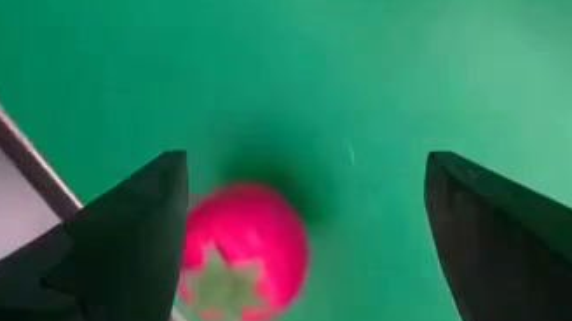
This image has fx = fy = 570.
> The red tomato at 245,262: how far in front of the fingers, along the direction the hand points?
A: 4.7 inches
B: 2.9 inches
A
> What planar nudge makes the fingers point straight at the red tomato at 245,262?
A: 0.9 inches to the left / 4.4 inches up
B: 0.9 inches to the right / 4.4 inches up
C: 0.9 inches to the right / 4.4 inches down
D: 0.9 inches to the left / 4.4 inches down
D
